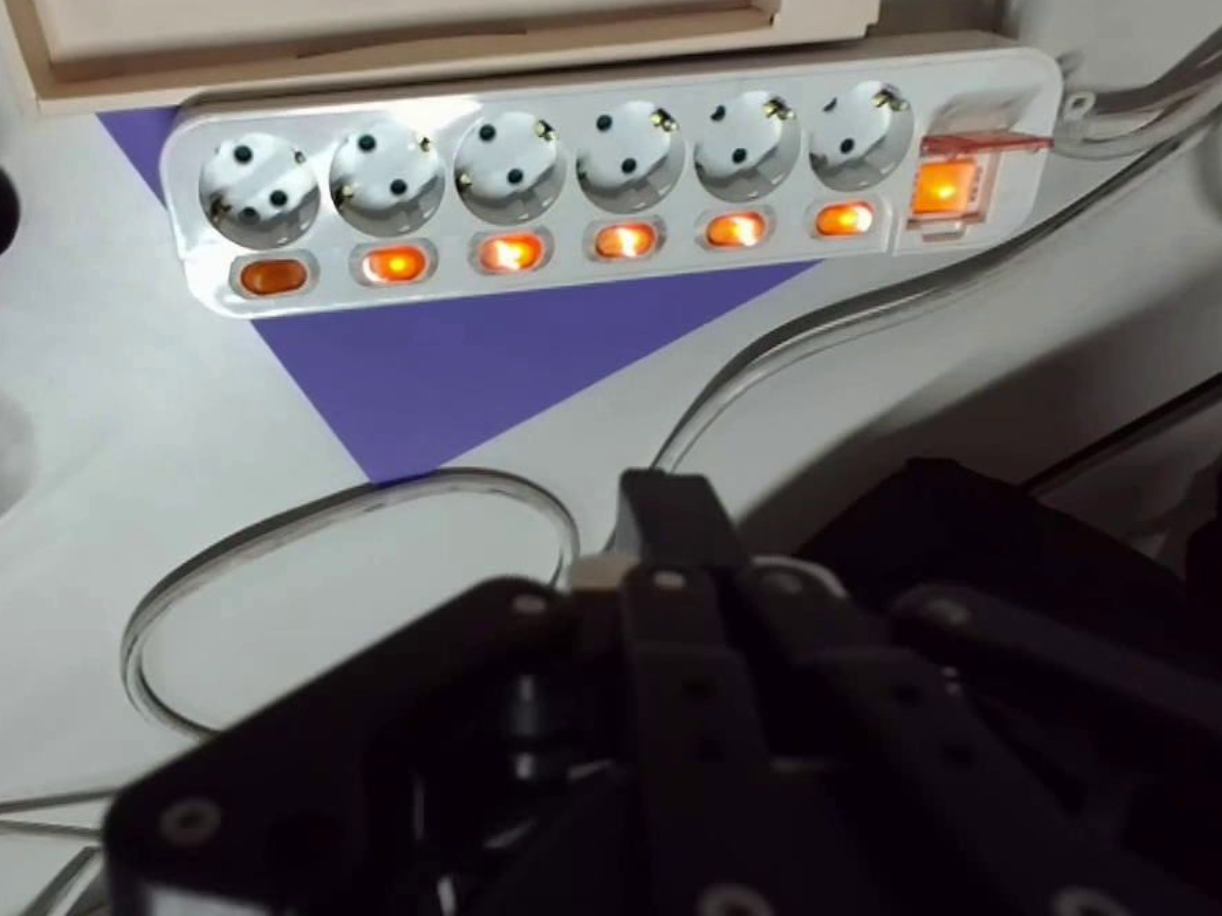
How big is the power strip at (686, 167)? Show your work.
Physical size ≈ 30.6 cm
Opposite edges: (171, 214), (1046, 135)
Size in pixels = √((1046 - 171)² + (214 - 135)²) = 879 px
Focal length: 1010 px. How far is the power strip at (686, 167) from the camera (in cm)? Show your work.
Distance from the camera = focal length · physical size / size in pixels = 1010 · 30.6 / 879 = 35.2 cm
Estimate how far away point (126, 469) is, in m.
0.42
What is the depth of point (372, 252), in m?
0.35
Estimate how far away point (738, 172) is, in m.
0.37
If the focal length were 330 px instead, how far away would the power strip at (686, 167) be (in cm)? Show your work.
Distance from the camera = focal length · physical size / size in pixels = 330 · 30.6 / 879 = 11.5 cm
